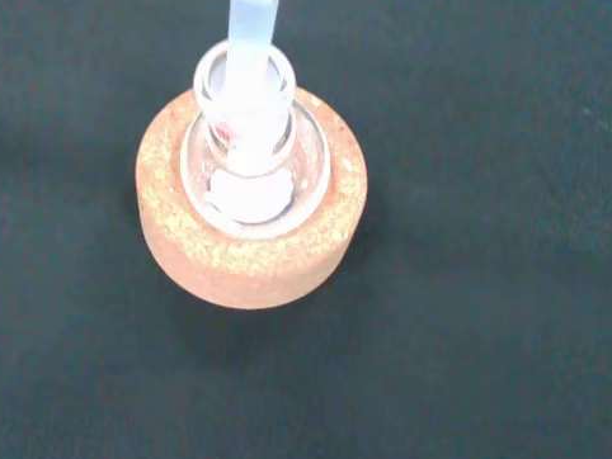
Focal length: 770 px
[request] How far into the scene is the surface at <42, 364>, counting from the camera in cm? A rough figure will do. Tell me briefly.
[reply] 25cm from the camera.
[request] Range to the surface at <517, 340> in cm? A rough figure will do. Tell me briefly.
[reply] Roughly 28cm from the viewpoint.
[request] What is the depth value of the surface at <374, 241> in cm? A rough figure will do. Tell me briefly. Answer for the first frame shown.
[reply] Around 29cm.
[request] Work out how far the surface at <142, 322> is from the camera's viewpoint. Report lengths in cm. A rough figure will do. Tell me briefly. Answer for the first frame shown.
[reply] Around 26cm.
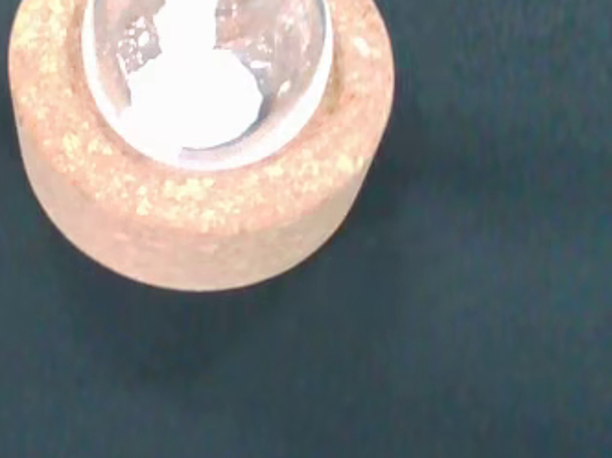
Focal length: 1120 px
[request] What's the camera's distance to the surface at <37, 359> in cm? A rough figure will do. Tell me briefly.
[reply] Its depth is about 23cm.
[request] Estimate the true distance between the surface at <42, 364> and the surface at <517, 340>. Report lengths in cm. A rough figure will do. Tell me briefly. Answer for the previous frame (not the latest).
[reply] They're about 16cm apart.
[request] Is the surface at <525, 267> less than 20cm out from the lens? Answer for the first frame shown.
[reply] No.
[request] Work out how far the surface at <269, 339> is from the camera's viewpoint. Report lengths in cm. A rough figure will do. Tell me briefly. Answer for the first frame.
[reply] The surface at <269, 339> sits about 27cm away.
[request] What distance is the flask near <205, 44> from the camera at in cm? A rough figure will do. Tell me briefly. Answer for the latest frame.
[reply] Estimated at 21cm.
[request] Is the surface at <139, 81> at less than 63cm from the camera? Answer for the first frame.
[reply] Yes.
